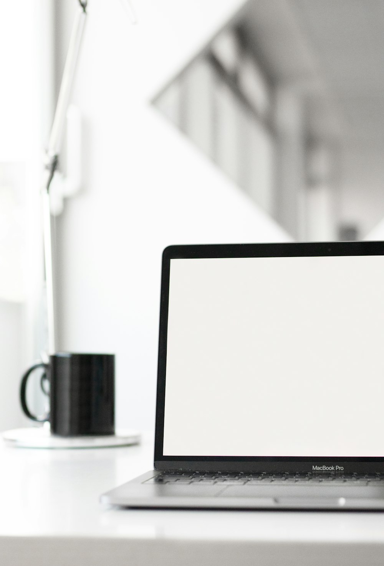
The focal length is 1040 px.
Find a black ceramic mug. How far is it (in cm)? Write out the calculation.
Position in the image: (76, 394)
Opposite edges: (32, 366), (114, 418)
Apparent size = √((114 − 32)² + (418 − 366)²) = 97 px
Real size ≈ 11.4 cm
Distance = focal length × real size ÷ apparent size = 1040 × 11.4 ÷ 97 = 122.2 cm
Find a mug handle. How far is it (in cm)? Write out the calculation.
Position in the image: (24, 392)
Opposite edges: (32, 420), (35, 363)
Apparent size = √((35 − 32)² + (420 − 363)²) = 57 px
Real size ≈ 7.0 cm
Distance = focal length × real size ÷ apparent size = 1040 × 7.0 ÷ 57 = 127.7 cm
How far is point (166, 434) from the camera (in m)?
0.945
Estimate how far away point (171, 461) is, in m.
0.937
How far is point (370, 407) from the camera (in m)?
0.945
